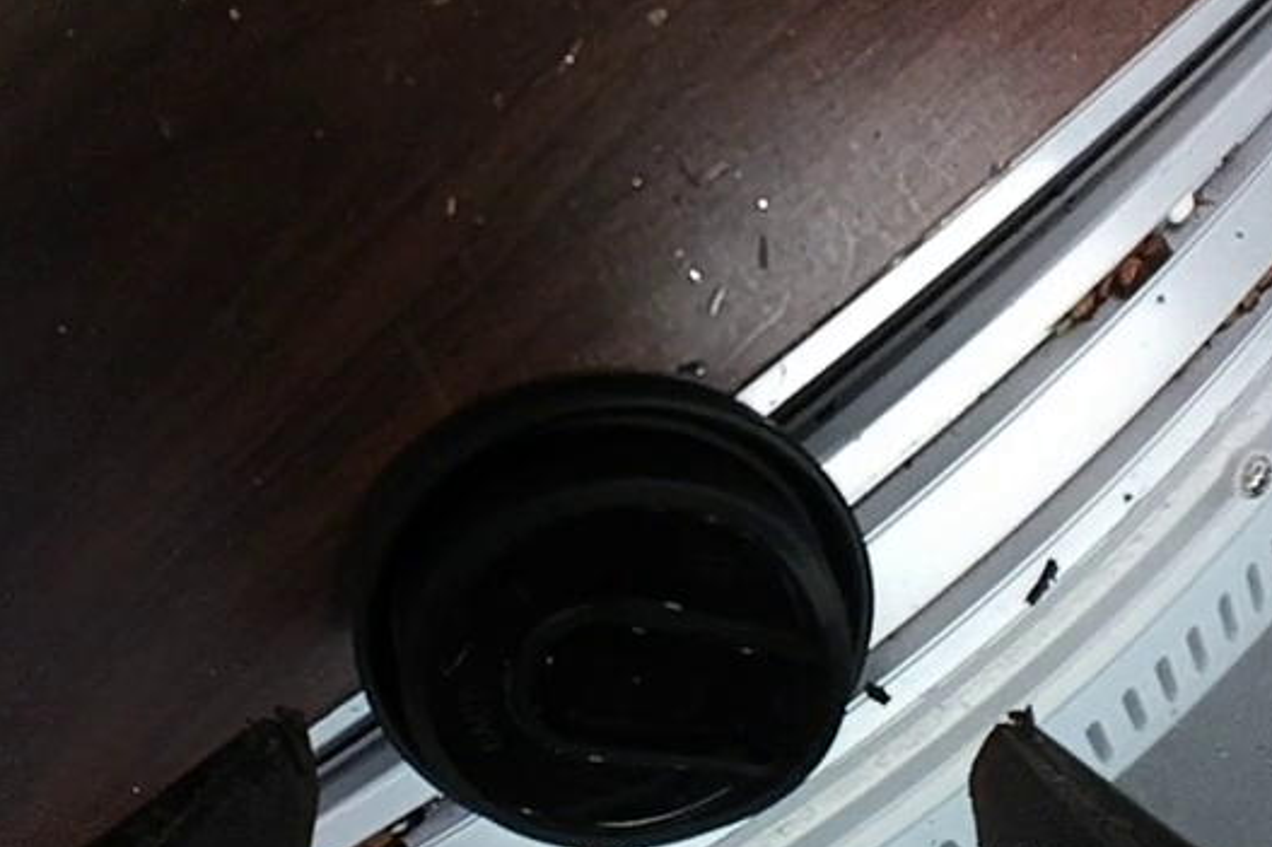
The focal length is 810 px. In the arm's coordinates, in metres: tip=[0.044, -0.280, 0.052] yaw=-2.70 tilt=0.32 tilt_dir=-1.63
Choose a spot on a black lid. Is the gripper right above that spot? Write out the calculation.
Black lid: pixel (616, 590)
Spot straight below the gripper: (618, 674)
Error right in the picture ≈ 0.000 m
Error up in the picture ≈ 0.016 m
Picture right, in the arm's axes = (cos(yaw), sin(yaw)) = (cos(-2.70), sin(-2.70)) = (-0.904, -0.427)
Picture up, in the arm's axes = (-sin(yaw), cos(yaw)) = (0.427, -0.904)
Move = error right × picture right + error up × picture up = 0.000 × (-0.904, -0.427) + 0.016 × (0.427, -0.904) = (0.007, -0.014) m
Goal = tip + move = (0.044, -0.280) + (0.007, -0.014) = (0.051, -0.294) m
Distance to move = √(0.007² + (-0.014)²) = 0.016 m
Lined up (within 0.02 m)? 0.016 < 0.02, so yes
